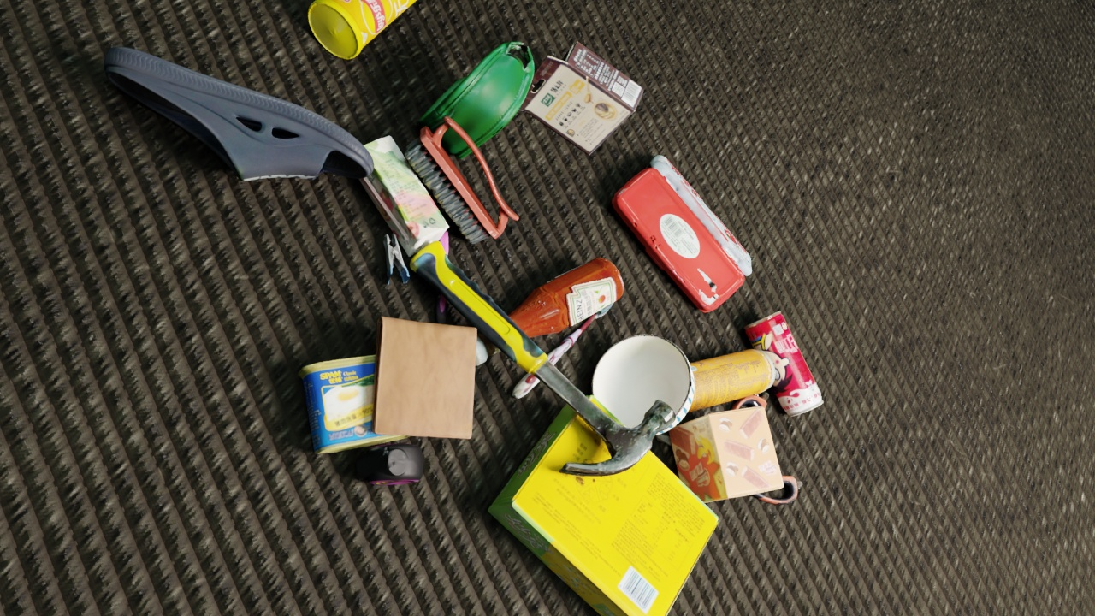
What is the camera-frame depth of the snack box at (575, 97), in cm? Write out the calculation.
Edges: (539, 66), (621, 124)
Physical span parallel to the image plane ≈ 12.5 cm
Span in the image = sqrt((621 - 539)^2 + (124 - 66)^2) = 100 px
Focal length ≈ 780 px
Depth = focal length * physical span / span in the image = 780 * 12.5 / 100 = 97.5 cm
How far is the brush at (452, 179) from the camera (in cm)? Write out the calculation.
Edges: (421, 127), (502, 235)
Physical span parallel to the image plane ≈ 15.1 cm
Span in the image = sqrt((502 - 421)^2 + (235 - 127)^2) = 135 px
Depth = focal length * physical span / span in the image = 780 * 15.1 / 135 = 87.2 cm
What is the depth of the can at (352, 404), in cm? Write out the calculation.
Edges: (343, 358), (360, 447)
Physical span parallel to the image plane ≈ 8.9 cm
Span in the image = sqrt((360 - 343)^2 + (447 - 358)^2) = 91 px
Depth = focal length * physical span / span in the image = 780 * 8.9 / 91 = 76.3 cm
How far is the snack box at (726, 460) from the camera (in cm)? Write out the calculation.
Edges: (675, 465), (774, 446)
Physical span parallel to the image plane ≈ 11.7 cm
Span in the image = sqrt((774 - 675)^2 + (465 - 446)^2) = 101 px
Depth = focal length * physical span / span in the image = 780 * 11.7 / 101 = 90.4 cm
